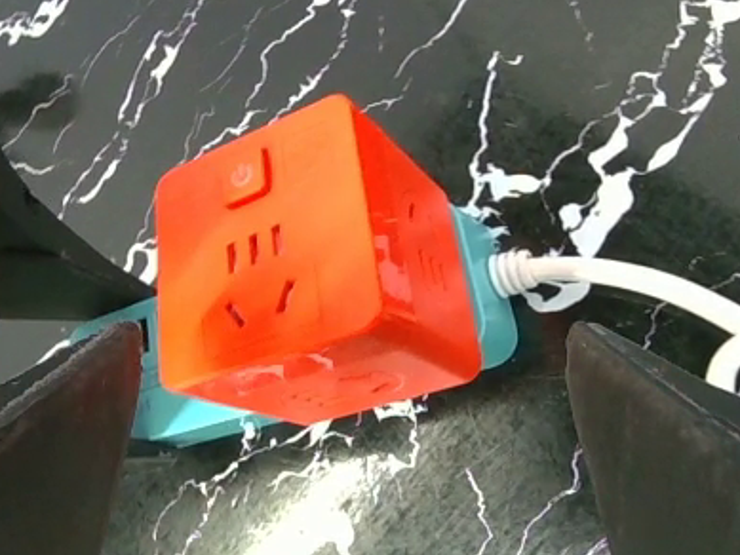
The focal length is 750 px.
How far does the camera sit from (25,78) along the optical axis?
1.189 ft

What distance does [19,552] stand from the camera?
0.099m

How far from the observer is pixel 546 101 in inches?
9.56

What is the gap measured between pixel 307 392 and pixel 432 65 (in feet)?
0.459

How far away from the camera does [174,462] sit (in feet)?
0.935

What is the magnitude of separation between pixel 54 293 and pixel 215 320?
4.46 inches

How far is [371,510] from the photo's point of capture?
0.811 feet

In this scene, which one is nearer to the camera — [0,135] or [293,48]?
[293,48]

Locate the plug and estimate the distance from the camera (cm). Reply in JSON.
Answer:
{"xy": [314, 267], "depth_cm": 15.9}

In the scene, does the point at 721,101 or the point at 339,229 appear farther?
the point at 721,101

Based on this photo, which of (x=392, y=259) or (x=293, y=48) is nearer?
(x=392, y=259)

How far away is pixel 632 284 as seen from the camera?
21.0 cm

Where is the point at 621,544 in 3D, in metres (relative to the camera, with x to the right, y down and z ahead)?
(0.040, 0.043, 0.122)

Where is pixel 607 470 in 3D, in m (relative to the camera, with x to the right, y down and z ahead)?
(0.040, 0.032, 0.127)

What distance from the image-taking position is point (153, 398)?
9.98 inches

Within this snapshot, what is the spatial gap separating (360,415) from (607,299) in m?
0.090

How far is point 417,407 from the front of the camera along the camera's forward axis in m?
0.246

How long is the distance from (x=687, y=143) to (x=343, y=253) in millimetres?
124
